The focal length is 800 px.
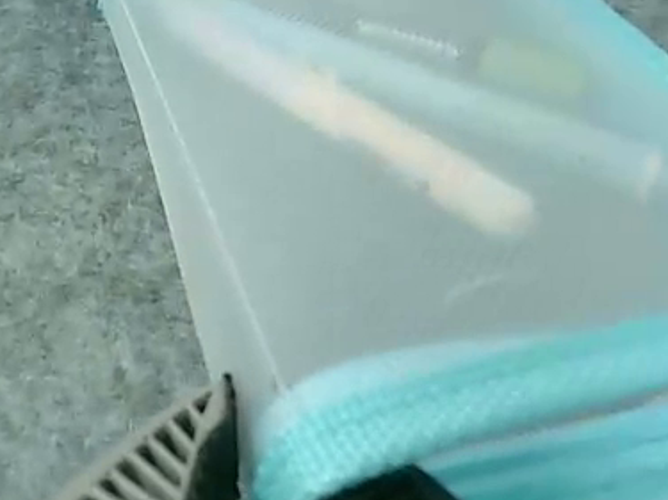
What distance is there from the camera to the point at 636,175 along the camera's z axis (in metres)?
0.210

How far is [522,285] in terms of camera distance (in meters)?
0.188

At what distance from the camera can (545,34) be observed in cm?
24.2

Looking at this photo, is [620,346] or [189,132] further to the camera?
[189,132]

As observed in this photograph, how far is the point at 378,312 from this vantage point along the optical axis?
0.174 meters

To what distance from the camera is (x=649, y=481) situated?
13.2 cm

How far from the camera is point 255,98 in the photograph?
0.703ft

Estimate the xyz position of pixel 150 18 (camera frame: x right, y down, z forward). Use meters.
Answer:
(-0.050, -0.063, 0.226)

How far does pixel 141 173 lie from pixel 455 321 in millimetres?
89

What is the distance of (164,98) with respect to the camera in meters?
0.208

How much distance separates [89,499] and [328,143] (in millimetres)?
130

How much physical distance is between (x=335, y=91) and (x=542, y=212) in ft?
0.211

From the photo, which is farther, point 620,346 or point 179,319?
point 179,319

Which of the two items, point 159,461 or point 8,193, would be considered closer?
point 159,461

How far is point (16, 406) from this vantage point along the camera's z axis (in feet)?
0.594

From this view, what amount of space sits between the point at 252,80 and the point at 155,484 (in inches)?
5.52

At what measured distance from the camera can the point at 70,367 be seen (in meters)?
0.185

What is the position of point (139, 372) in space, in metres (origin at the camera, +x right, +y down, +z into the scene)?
(-0.045, 0.029, 0.185)

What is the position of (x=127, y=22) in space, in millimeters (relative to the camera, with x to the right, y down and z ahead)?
(-56, -61, 223)

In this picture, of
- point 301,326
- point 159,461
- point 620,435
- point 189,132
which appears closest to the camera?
point 159,461

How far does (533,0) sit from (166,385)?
0.516 feet

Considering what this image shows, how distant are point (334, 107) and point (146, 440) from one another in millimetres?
129

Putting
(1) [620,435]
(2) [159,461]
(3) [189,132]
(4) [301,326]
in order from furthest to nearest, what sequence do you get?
(3) [189,132] → (4) [301,326] → (1) [620,435] → (2) [159,461]
